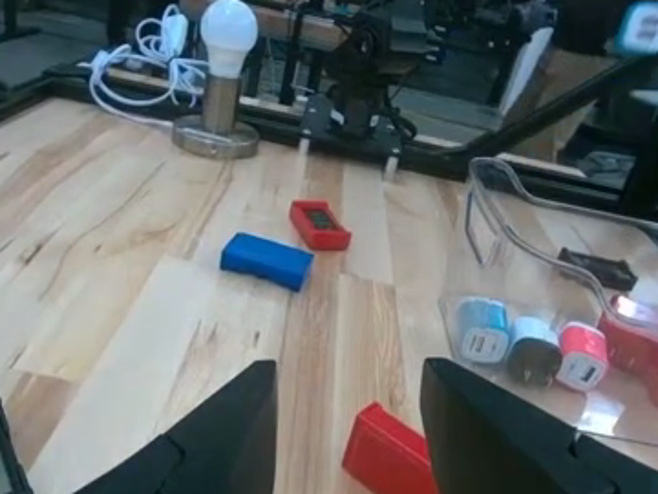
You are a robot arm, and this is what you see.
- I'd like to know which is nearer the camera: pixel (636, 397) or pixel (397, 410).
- pixel (397, 410)
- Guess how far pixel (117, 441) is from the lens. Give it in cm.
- 27.1 centimeters
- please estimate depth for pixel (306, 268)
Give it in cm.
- 43.4 centimeters
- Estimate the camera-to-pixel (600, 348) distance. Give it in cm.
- 36.9 centimeters
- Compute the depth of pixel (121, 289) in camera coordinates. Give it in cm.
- 38.2 centimeters
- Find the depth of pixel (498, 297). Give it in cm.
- 37.8 centimeters
